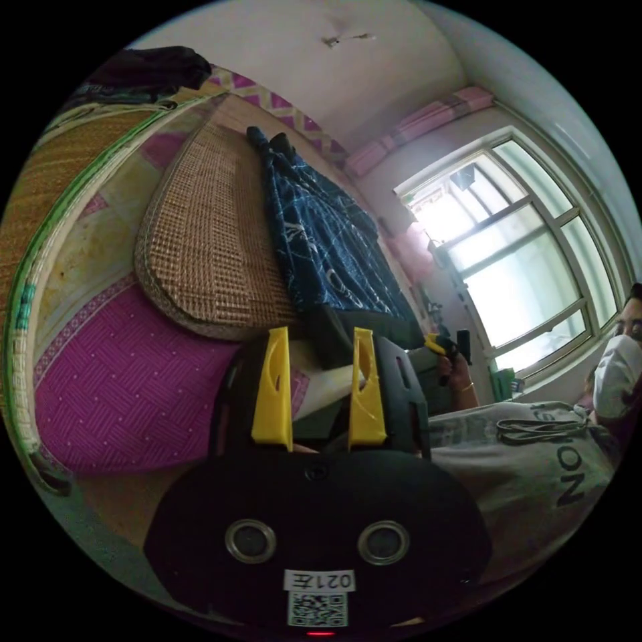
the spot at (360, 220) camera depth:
0.77 m.
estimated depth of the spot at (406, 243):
1.36 m.
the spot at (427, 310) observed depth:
1.40 m.
